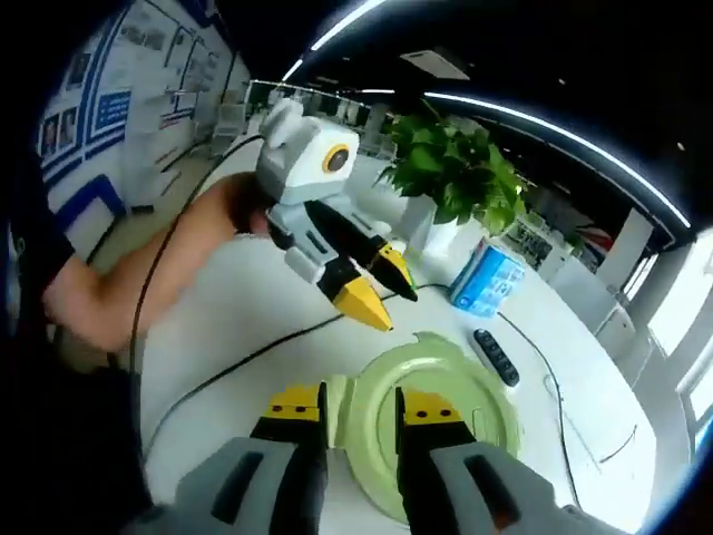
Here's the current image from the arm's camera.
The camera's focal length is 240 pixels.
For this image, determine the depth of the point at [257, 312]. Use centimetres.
26.4 cm.
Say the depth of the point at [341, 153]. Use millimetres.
169 mm.
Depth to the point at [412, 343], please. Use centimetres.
20.1 cm.
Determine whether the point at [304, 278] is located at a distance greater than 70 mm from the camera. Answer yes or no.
Yes.
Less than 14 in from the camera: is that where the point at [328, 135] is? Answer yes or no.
Yes.
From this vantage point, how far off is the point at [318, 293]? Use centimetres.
32.8 cm.
